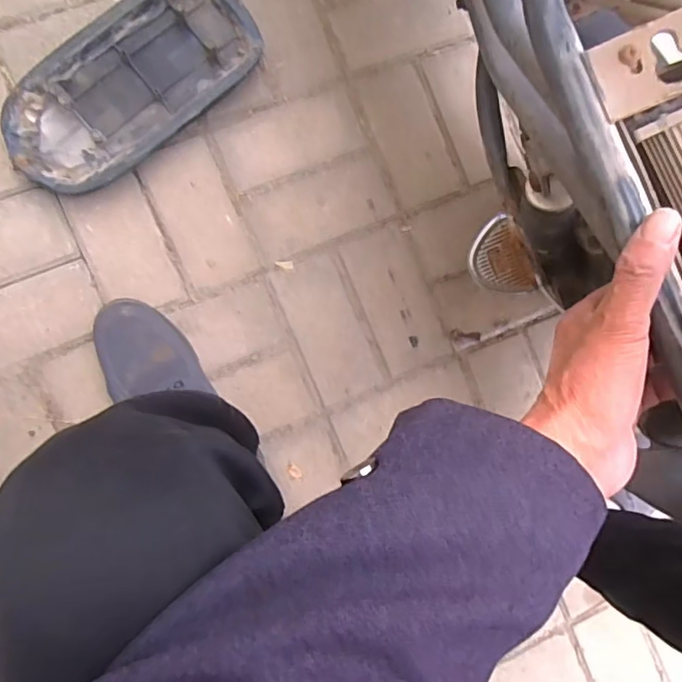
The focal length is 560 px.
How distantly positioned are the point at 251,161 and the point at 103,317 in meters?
0.273

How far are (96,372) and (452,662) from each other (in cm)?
60.1

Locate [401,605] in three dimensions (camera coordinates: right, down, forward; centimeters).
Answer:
(2.3, 9.8, 20.7)

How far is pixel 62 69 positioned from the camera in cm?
66.7

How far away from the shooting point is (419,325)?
0.754m

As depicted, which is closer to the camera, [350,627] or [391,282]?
[350,627]

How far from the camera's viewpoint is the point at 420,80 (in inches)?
30.21

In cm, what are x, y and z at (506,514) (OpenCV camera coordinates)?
(7.0, 7.3, 23.4)

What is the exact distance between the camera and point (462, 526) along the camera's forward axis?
0.748 feet

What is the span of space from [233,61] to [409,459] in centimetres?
62.2

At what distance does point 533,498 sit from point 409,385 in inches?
20.32

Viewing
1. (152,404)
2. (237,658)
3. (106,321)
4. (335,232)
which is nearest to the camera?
(237,658)

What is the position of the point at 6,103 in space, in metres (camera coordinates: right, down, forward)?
(-0.394, -0.281, 0.657)

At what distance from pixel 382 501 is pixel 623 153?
0.705ft

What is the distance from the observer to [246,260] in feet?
2.385

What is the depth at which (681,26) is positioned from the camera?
274mm

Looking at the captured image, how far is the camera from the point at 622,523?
0.621 meters

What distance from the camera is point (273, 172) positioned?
2.403 feet

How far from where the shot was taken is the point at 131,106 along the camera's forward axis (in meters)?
0.683

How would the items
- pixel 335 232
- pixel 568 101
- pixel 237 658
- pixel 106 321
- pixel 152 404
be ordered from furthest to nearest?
1. pixel 335 232
2. pixel 106 321
3. pixel 152 404
4. pixel 568 101
5. pixel 237 658

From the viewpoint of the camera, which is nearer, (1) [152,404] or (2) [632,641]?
(1) [152,404]

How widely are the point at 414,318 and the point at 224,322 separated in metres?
0.252
